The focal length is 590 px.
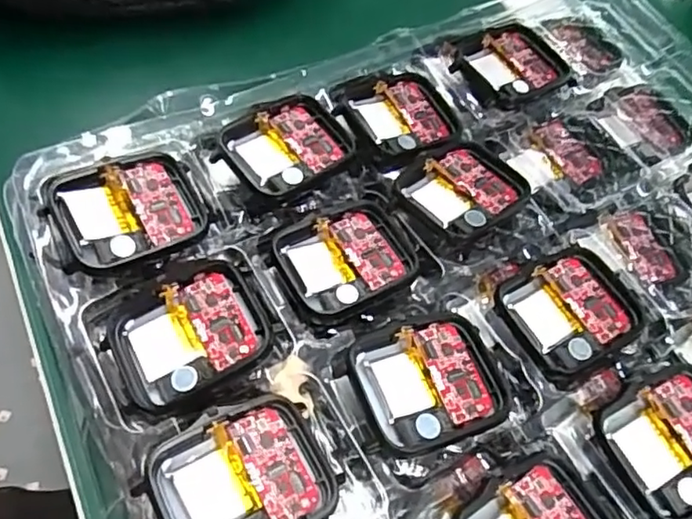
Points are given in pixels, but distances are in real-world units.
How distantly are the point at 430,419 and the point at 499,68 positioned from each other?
159mm

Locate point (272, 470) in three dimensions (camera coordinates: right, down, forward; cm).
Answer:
(-2.0, 5.6, 15.8)

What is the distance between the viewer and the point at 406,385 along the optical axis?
0.569 feet

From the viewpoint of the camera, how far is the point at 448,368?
0.178 m

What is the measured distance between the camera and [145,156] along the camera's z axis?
0.668 ft

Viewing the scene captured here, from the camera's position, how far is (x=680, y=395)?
183 millimetres

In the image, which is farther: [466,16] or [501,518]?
[466,16]

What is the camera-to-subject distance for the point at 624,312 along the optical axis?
199mm

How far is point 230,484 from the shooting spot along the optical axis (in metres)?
0.155

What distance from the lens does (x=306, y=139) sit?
0.717ft

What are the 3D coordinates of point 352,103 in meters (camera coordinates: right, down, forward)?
(0.002, -0.061, 0.232)

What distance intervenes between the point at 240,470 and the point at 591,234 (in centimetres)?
14.8

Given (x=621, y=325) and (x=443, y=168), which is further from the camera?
(x=443, y=168)

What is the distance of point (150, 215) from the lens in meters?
0.195

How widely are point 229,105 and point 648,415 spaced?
179 millimetres

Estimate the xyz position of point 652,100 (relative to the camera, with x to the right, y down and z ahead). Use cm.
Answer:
(13.5, -7.0, 26.2)

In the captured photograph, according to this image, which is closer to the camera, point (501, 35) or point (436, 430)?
point (436, 430)

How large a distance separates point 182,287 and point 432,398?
83 millimetres

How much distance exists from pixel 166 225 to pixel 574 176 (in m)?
0.163

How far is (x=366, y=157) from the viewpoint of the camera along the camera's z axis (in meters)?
0.219

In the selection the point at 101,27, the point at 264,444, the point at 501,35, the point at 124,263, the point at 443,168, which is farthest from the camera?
the point at 101,27

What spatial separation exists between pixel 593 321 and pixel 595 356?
13mm

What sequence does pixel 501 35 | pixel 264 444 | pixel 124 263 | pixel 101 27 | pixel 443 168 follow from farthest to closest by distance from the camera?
pixel 101 27 > pixel 501 35 > pixel 443 168 > pixel 124 263 > pixel 264 444
